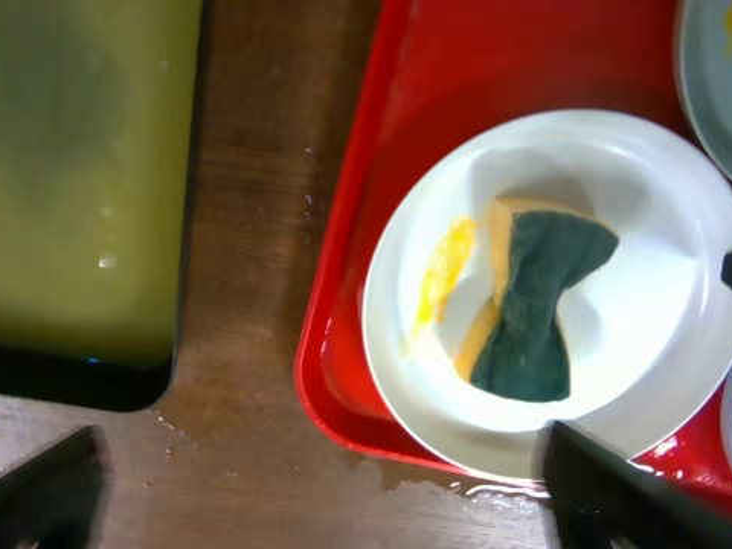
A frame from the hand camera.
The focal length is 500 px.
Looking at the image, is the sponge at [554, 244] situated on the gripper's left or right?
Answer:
right
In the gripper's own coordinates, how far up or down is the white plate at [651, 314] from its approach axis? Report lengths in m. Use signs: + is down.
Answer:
0.060
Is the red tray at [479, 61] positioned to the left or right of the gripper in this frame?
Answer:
right
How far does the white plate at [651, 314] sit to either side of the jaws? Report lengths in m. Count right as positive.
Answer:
0.171
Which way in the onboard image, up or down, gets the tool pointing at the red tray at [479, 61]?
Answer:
up
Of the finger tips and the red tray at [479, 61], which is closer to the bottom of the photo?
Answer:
the finger tips
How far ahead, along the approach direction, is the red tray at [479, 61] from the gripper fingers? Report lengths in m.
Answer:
0.181
